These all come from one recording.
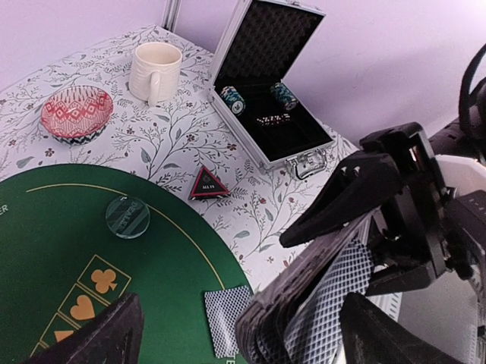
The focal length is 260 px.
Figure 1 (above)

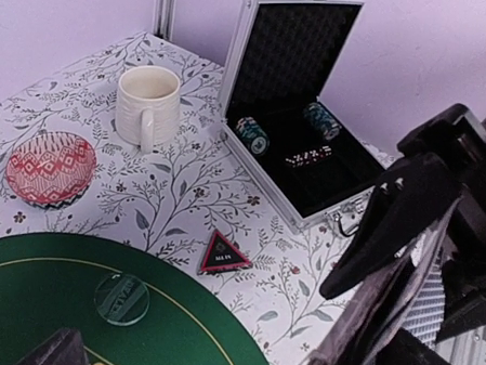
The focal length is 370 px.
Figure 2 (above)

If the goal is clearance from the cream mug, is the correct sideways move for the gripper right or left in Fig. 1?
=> Right
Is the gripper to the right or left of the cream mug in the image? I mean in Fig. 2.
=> Right
